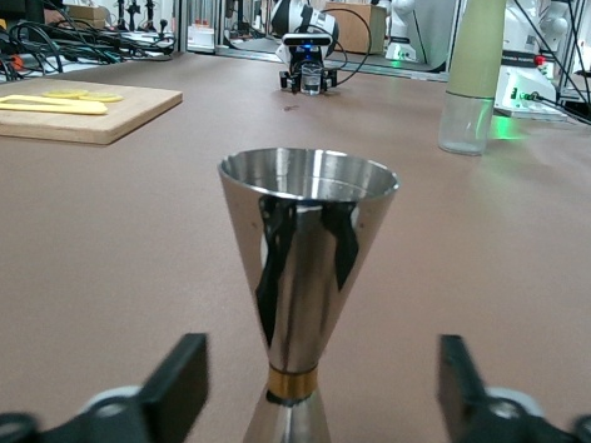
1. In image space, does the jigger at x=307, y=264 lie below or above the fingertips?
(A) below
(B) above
B
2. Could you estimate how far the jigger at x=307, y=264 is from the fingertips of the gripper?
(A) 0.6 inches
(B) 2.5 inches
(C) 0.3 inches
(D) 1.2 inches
B
